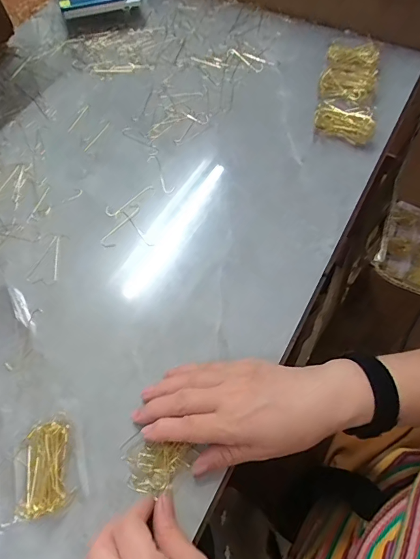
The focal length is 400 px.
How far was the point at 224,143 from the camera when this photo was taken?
0.512 meters

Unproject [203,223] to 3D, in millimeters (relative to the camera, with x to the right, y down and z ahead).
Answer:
(-8, -62, 448)

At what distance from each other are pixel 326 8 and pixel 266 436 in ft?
2.602

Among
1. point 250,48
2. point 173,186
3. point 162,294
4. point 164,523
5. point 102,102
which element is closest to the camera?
point 164,523

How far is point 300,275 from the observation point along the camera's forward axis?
16.81 inches

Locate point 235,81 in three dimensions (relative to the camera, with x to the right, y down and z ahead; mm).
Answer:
(36, -288, 587)

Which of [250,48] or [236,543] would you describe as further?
[236,543]

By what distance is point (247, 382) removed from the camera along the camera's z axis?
319 mm

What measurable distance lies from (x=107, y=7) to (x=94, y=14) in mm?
23

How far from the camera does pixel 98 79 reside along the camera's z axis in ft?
1.958

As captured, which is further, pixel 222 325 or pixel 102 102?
pixel 102 102

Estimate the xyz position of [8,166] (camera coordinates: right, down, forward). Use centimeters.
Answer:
(-25.6, -14.4, 51.2)

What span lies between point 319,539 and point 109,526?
0.717 feet

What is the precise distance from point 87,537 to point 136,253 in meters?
0.258

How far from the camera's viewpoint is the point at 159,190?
1.581ft

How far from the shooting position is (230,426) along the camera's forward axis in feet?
0.992

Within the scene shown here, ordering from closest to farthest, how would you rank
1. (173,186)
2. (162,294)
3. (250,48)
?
(162,294) → (173,186) → (250,48)

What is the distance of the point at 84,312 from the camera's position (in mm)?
404

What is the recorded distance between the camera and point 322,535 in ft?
1.271

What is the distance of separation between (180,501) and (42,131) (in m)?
0.478

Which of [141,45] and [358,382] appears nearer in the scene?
[358,382]

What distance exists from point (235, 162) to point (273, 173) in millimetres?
49

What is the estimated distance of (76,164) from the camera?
1.672 ft
